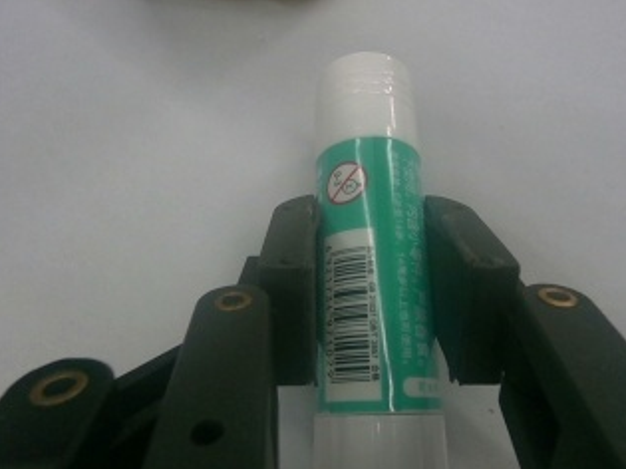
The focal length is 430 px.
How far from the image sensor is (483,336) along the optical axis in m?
0.07

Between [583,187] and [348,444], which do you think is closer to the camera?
[348,444]

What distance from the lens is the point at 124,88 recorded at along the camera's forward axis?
14.1 cm

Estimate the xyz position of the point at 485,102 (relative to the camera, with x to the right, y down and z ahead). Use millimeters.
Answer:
(53, -41, 130)

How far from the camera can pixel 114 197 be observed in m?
0.12

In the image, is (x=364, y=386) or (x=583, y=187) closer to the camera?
(x=364, y=386)

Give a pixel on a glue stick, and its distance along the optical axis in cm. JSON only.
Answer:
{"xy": [370, 275], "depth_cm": 7.8}

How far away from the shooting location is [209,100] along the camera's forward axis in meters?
0.14

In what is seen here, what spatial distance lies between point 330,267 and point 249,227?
0.04 metres

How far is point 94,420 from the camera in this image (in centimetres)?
5.4

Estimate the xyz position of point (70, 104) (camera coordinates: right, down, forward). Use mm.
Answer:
(-76, -41, 139)

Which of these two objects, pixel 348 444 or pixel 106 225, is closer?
pixel 348 444

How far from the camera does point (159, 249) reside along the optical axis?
117 millimetres

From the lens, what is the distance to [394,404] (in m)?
0.07

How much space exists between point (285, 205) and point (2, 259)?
0.08 m

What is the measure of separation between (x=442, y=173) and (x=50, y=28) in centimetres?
14.2

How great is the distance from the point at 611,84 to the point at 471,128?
4.9cm

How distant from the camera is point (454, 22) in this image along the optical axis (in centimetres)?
14.4
